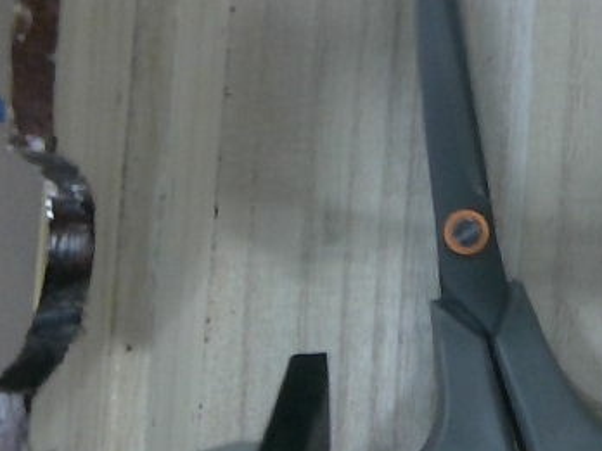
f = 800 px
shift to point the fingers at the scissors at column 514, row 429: Right: 14 mm / down: 24 mm
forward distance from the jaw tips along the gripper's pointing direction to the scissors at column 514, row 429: 33 mm
